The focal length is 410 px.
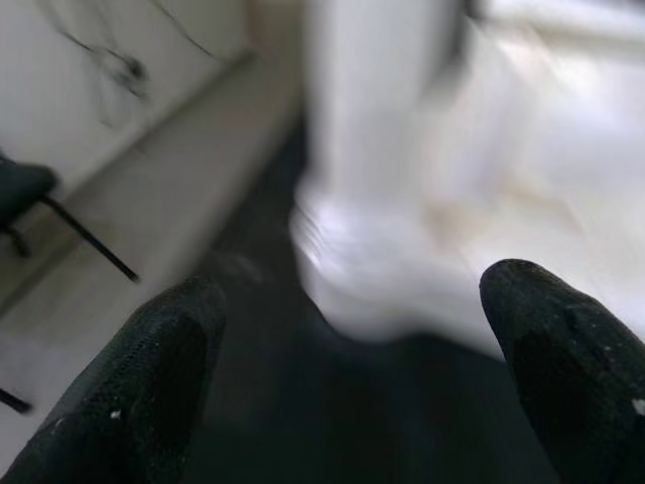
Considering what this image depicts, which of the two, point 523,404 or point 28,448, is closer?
point 28,448

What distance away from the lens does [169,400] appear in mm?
70

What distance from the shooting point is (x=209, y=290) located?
3.62 inches

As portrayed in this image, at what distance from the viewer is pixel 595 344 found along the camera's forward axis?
0.213 feet

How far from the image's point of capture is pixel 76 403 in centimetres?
6.0

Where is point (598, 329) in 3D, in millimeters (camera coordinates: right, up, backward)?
(45, -15, -67)

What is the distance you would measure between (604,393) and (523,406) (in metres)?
0.027

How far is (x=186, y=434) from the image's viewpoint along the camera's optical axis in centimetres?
7.5

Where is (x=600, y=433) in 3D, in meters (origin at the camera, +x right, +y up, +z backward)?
(0.044, -0.031, -0.064)

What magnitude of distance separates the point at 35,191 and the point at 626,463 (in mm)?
1044

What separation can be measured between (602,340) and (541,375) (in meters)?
0.015

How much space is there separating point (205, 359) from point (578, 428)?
6.9 centimetres

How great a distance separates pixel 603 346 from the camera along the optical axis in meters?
0.064

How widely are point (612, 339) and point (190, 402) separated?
73 mm

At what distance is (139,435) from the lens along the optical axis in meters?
0.062

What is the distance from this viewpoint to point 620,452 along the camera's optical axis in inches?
2.42

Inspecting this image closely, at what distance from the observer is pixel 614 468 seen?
6.2cm

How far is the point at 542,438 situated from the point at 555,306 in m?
0.026

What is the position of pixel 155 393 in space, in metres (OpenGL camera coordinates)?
(-0.027, -0.025, -0.066)
